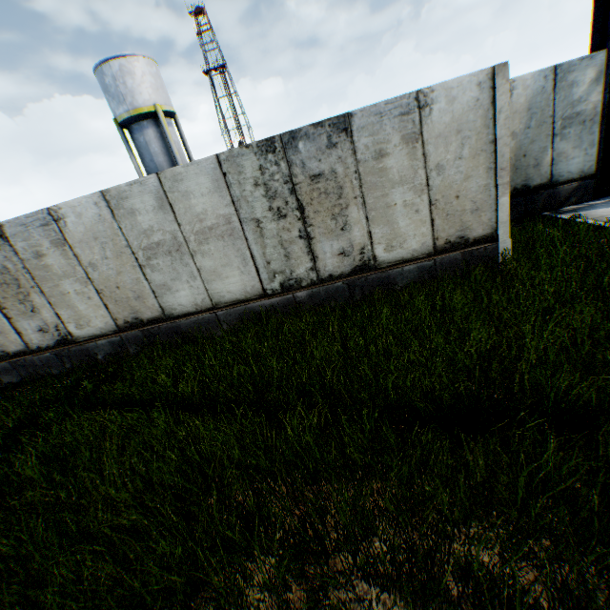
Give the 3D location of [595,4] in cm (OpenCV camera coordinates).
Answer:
(711, -736, 747)

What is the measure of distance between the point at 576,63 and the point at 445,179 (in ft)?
19.0

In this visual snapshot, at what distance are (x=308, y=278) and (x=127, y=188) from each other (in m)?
3.97

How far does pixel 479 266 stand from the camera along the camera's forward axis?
20.4 ft

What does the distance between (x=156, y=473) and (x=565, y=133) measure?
11.8 meters

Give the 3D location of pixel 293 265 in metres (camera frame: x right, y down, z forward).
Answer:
(-0.25, -0.84, 6.47)

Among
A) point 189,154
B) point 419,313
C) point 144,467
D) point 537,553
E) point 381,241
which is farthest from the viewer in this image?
point 189,154

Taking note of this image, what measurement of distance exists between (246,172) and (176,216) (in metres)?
1.68

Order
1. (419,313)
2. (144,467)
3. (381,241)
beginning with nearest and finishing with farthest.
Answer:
(144,467), (419,313), (381,241)

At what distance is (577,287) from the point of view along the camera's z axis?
4621mm

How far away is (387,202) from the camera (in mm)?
5902

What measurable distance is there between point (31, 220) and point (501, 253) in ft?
31.4

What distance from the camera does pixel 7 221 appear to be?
6.26 metres

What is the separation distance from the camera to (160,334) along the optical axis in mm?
7199

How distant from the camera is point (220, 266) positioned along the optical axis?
652 centimetres

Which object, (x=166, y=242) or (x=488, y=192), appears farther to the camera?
(x=166, y=242)

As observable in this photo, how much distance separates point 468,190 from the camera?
18.9 ft

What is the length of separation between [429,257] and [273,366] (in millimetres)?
3888

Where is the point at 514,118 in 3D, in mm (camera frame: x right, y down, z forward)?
(5541, -4935, 8078)

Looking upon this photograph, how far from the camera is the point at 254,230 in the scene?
20.3 ft

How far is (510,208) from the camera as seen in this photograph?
29.3 feet

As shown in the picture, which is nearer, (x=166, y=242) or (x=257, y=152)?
(x=257, y=152)

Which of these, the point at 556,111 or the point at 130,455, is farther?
the point at 556,111
